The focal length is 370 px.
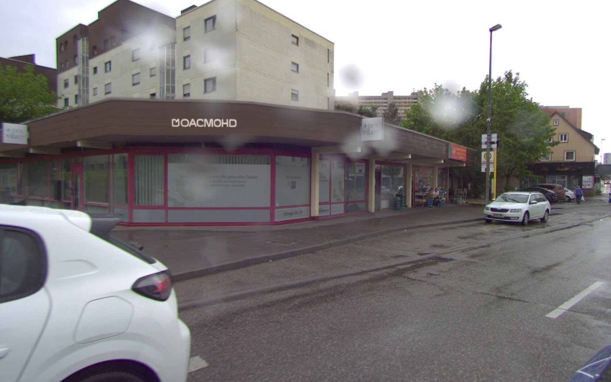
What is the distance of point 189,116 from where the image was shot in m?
11.7

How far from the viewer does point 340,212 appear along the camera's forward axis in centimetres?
1711

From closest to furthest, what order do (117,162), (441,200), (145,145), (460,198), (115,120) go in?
1. (115,120)
2. (145,145)
3. (117,162)
4. (441,200)
5. (460,198)

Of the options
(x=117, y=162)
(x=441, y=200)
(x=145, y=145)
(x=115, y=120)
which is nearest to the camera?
(x=115, y=120)

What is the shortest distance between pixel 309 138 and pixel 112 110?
638 centimetres

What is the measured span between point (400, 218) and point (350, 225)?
376cm

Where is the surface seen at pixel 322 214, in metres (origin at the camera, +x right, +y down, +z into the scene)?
(0.74, 0.98, 15.93)

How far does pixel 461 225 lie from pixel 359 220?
421 centimetres

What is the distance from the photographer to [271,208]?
528 inches

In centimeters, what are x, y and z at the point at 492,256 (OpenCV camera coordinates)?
(448, 152, 897)

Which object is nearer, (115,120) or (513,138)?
(115,120)

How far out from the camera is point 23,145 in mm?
16073

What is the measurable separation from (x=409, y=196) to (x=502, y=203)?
664 cm

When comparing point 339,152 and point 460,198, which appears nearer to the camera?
point 339,152

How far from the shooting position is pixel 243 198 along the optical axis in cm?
1329

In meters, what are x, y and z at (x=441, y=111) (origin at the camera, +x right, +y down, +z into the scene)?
(12.55, -7.02, 34.24)

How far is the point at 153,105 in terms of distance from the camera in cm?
1167

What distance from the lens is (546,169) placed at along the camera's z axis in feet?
150

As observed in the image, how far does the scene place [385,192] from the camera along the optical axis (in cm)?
2106

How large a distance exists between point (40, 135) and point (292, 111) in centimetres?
1077

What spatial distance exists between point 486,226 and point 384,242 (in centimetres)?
706

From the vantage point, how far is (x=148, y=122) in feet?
37.9

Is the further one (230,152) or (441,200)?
(441,200)
